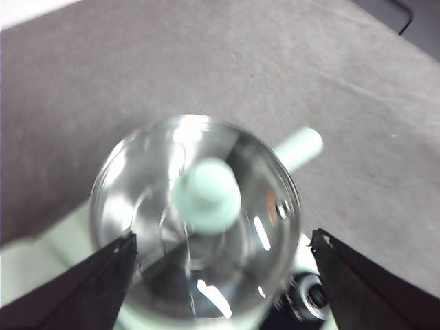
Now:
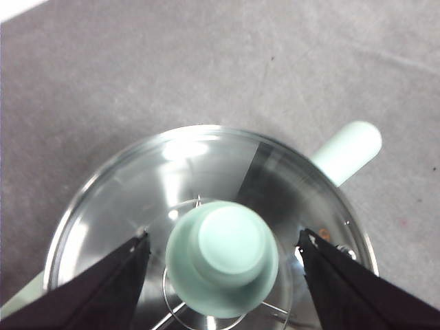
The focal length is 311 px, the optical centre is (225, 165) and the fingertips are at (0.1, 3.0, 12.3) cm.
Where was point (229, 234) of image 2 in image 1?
[212, 179]
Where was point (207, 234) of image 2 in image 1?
[199, 178]
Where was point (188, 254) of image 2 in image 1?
[186, 191]
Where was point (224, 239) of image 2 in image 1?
[209, 181]
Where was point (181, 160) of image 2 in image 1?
[178, 142]
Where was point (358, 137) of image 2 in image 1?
[305, 138]
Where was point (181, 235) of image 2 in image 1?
[181, 183]
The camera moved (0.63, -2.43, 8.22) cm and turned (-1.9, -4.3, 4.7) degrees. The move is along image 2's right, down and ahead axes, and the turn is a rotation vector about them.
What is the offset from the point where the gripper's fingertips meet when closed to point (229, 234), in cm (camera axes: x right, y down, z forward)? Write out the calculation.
Same point in image 1: (212, 179)
Lens distortion: small
With the camera's turn undone = (212, 179) rotated by (1.9, 4.3, -4.7) degrees = (236, 169)
Parallax in y = 169 − 234 = -65 px
Pixels from centre = 169 − 165 = 4 px
Depth = (focal length × move down − pixels from centre × move ahead) ÷ parallax = (311 × (-2.43) − 4 × 8.22) ÷ (-65) = (-755.73 − 32.88) ÷ (-65) = -788.61 ÷ (-65) = 12.1 cm
Right of the camera = (x − centre x) × depth ÷ focal length = (229 − 225) × 12.1 ÷ 311 = 0.2 cm
Down from the camera = (y − centre y) × depth ÷ focal length = (234 − 165) × 12.1 ÷ 311 = 2.7 cm
From the fingertips = (right, down, depth) − fingertips = (0.2, 2.7, 12.1) − (0.1, 3.0, 12.3) = (0.1, -0.3, -0.2) cm
Would the fingertips close on that exact spot? yes
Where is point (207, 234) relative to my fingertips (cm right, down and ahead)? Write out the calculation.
Same point in image 1: (199, 178)
Lens distortion: small
With the camera's turn undone = (199, 178) rotated by (1.9, 4.3, -4.7) degrees = (223, 169)
Parallax in y = 169 − 234 = -65 px
Pixels from centre = 169 − 165 = 4 px
Depth = (focal length × move down − pixels from centre × move ahead) ÷ parallax = (311 × (-2.43) − 4 × 8.22) ÷ (-65) = (-755.73 − 32.88) ÷ (-65) = -788.61 ÷ (-65) = 12.1 cm
Right of the camera = (x − centre x) × depth ÷ focal length = (207 − 225) × 12.1 ÷ 311 = -0.7 cm
Down from the camera = (y − centre y) × depth ÷ focal length = (234 − 165) × 12.1 ÷ 311 = 2.7 cm
From the fingertips = (right, down, depth) − fingertips = (-0.7, 2.7, 12.1) − (0.1, 3.0, 12.3) = (-0.8, -0.3, -0.2) cm
Would the fingertips close on that exact spot? yes
